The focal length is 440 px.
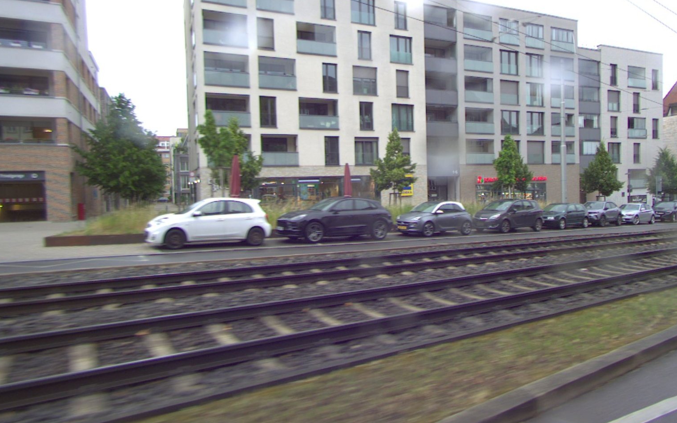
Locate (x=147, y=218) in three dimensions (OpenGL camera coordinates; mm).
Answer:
(-5711, -195, -13554)

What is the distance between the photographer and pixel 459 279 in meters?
7.58

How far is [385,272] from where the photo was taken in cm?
879

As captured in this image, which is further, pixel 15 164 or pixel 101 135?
pixel 101 135

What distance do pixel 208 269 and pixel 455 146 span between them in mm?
35707

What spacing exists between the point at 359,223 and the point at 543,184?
35320 mm

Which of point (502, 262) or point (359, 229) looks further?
point (359, 229)

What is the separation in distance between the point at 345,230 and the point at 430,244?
3.99 meters

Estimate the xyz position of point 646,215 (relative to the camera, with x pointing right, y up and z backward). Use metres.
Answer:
(21.98, -0.28, -30.08)

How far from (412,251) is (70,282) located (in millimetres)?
7357

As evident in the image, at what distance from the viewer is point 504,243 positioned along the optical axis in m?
13.3

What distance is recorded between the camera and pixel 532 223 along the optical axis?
22.0 m

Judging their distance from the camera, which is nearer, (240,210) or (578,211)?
(240,210)

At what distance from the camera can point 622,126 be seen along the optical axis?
4918 centimetres

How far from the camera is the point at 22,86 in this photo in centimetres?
2829

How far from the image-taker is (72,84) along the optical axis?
32665mm

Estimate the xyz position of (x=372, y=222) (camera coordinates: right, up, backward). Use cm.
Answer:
(134, -39, -1673)

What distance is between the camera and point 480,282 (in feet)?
25.7

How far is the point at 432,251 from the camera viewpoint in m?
11.7

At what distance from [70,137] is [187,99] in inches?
414

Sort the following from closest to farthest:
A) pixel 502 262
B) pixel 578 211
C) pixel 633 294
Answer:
pixel 633 294
pixel 502 262
pixel 578 211

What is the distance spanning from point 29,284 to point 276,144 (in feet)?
107

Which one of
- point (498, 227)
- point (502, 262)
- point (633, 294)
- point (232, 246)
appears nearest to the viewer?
point (633, 294)
